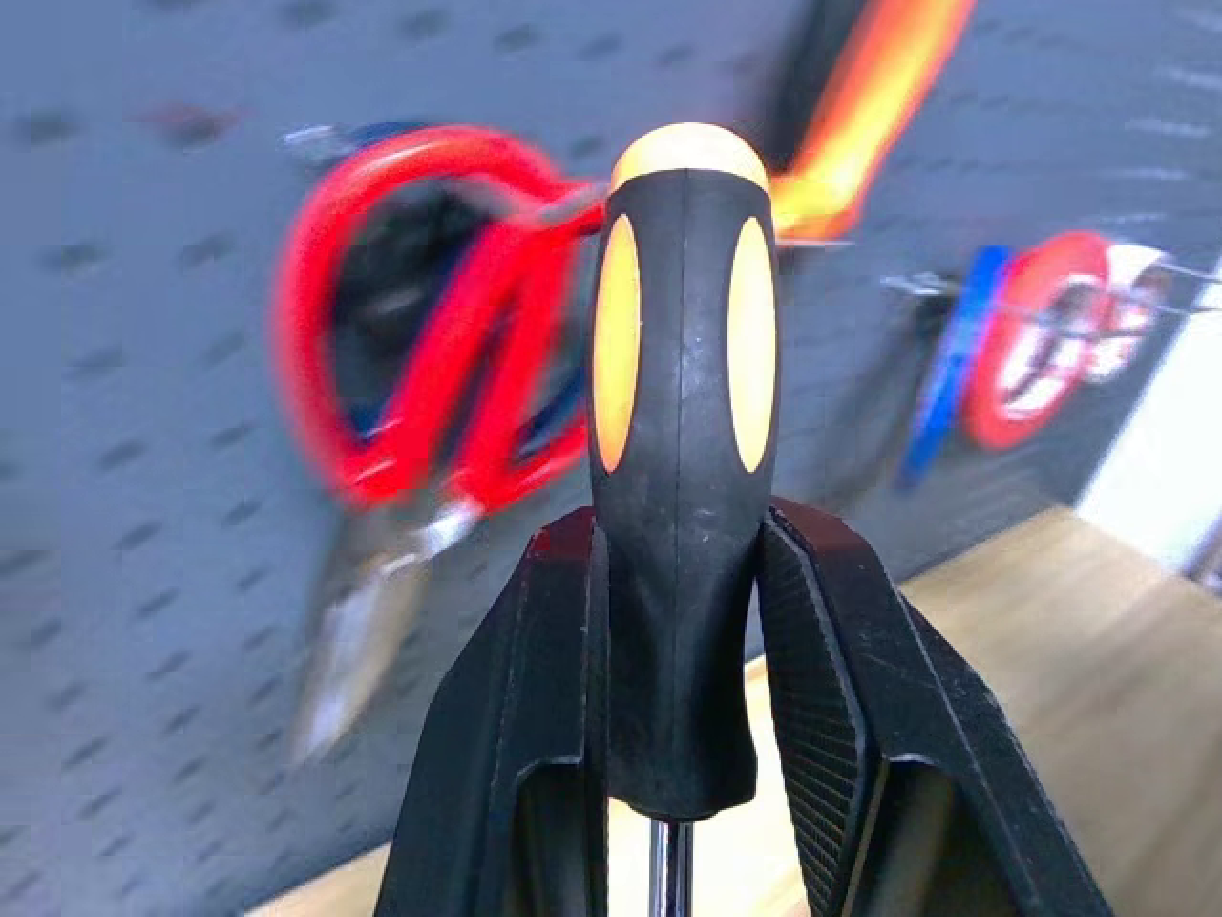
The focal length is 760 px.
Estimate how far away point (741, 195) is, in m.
0.10
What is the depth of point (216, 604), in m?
0.20
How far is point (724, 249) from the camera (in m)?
0.09
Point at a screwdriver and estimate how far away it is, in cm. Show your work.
Pixel: (684, 358)
Opposite edges: (597, 517), (761, 523)
Apparent size = sqrt((761 - 597)**2 + (523 - 517)**2) = 164 px
True size ~ 2.0 cm
Depth = focal length * true size / apparent size = 760 * 2.0 / 164 = 9.3 cm
